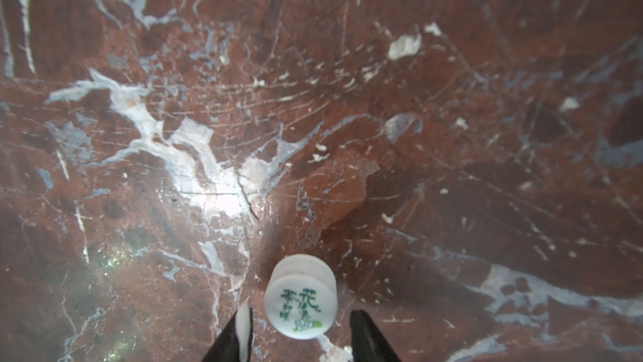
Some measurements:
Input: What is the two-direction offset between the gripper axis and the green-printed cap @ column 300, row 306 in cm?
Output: 0.0 centimeters left and 0.6 centimeters up in the gripper frame.
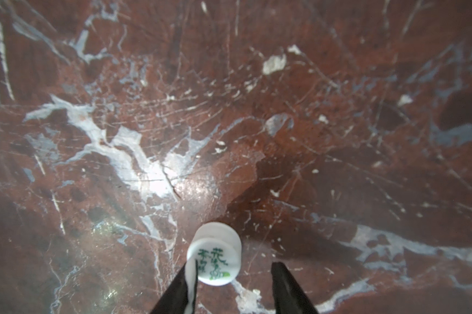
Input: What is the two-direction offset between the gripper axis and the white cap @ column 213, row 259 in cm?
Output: 1.0 centimeters left and 0.5 centimeters up in the gripper frame.
